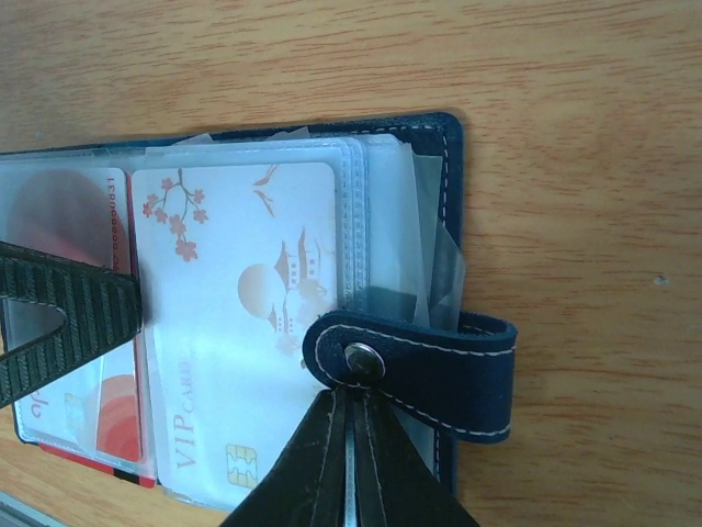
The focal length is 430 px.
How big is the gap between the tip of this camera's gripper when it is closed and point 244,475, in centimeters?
3.5

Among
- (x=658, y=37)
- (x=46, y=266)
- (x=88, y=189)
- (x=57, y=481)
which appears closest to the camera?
(x=658, y=37)

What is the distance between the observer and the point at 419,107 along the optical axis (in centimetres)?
9.0

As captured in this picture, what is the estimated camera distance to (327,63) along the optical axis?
98 mm

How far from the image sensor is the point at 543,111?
3.20 inches

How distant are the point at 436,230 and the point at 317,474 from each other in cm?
5.0

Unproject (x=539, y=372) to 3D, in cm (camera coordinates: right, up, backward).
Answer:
(3.9, -2.3, -8.7)

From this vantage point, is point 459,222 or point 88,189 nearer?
point 459,222

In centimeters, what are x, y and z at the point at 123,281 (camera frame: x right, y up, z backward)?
(-5.5, -0.5, -10.5)

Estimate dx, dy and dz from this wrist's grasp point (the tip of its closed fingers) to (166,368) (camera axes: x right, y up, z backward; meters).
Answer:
(-0.048, 0.006, -0.016)

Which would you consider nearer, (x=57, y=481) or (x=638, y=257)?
(x=638, y=257)

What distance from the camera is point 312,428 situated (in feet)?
0.244

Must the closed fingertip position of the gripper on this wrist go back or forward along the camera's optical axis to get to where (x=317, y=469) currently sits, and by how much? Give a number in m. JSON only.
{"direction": "back", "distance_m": 0.032}

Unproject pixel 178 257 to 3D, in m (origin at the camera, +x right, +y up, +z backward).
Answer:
(-0.041, 0.001, -0.105)

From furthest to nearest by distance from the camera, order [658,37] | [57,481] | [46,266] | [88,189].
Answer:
1. [57,481]
2. [88,189]
3. [46,266]
4. [658,37]

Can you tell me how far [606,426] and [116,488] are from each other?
5.94 inches

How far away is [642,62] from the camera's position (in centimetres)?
7.4

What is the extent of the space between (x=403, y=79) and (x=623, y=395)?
7.7 centimetres

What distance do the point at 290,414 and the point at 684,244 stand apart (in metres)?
0.085

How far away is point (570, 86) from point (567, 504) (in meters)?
0.083

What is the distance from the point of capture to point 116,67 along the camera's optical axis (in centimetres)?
12.3

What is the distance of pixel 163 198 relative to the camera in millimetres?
104

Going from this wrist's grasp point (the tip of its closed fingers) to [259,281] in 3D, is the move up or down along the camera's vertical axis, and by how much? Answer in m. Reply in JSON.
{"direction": "up", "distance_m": 0.029}

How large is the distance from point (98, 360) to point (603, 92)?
14.0 centimetres

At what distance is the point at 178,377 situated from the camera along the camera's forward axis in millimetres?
110

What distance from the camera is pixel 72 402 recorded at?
0.131 m

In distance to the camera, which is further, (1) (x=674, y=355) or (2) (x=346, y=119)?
(2) (x=346, y=119)
